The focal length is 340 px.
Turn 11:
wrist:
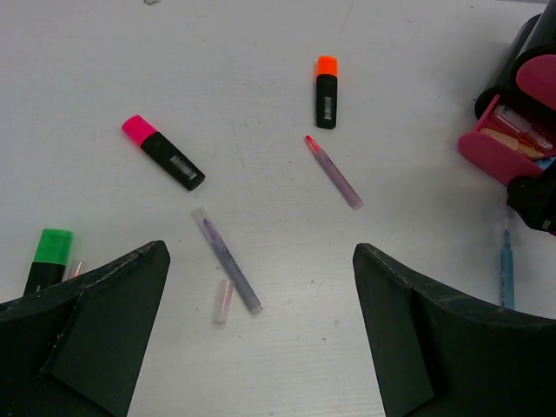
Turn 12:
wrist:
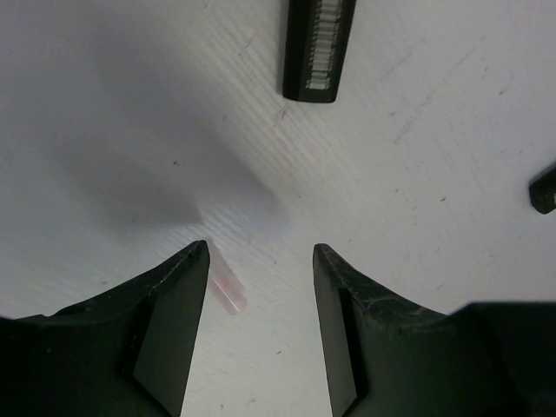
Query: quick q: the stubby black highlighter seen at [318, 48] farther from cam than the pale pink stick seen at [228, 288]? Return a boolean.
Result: false
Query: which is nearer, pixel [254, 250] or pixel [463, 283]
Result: Pixel [254, 250].
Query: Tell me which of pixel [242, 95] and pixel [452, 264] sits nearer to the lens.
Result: I'd say pixel [242, 95].
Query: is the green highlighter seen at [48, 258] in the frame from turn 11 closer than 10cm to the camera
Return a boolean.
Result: false
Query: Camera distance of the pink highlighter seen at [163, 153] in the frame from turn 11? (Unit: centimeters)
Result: Maybe 35.9cm.
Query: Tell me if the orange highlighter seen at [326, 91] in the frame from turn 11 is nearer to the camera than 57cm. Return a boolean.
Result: true
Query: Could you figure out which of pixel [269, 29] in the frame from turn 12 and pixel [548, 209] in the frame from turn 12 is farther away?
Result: It would be pixel [548, 209] in the frame from turn 12.
